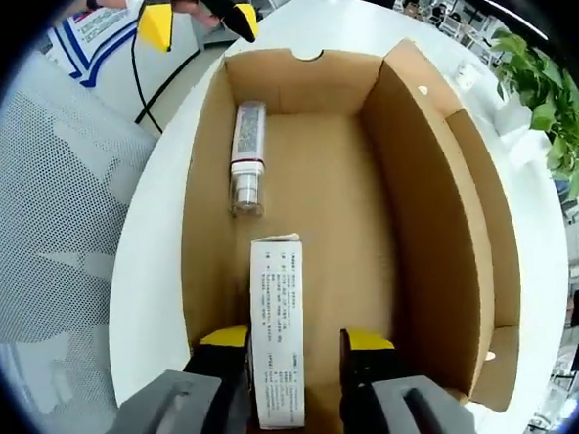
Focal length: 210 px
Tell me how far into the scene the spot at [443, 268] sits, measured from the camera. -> around 11.0 centimeters
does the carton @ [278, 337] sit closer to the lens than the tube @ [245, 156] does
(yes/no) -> yes
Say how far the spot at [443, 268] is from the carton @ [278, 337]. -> around 11.6 centimeters
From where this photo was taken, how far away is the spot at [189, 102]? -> around 23.5 centimeters
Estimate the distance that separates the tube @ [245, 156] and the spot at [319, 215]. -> around 8.0 centimeters
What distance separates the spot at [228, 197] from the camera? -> around 16.1 centimeters
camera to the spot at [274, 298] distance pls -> around 8.8 centimeters
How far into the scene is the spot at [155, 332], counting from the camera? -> around 14.3 centimeters
